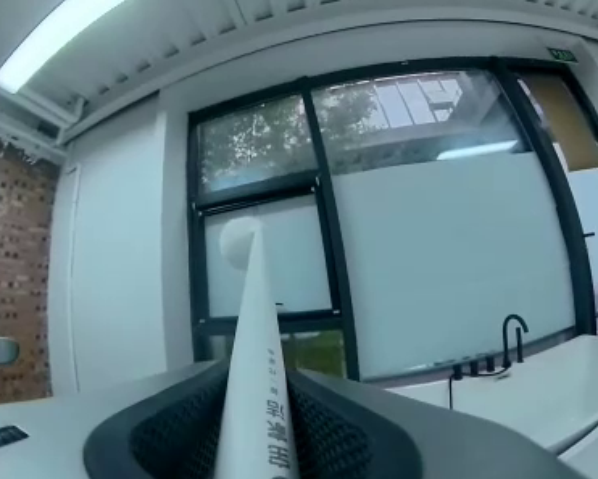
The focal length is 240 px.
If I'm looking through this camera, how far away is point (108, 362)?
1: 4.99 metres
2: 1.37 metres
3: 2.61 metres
2: 1.37 metres
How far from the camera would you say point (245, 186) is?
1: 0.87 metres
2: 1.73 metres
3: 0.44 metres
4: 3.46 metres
2: 1.73 metres
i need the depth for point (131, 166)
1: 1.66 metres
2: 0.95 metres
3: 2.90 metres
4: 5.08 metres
1: 1.66 metres
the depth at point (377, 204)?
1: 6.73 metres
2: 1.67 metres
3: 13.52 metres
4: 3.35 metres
2: 1.67 metres
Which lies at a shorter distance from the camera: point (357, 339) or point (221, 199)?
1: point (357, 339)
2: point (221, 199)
1: point (357, 339)
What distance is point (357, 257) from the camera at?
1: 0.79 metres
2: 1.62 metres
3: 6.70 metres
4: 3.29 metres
2: 1.62 metres
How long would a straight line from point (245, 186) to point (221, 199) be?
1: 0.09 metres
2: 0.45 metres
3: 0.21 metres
3: 0.21 metres
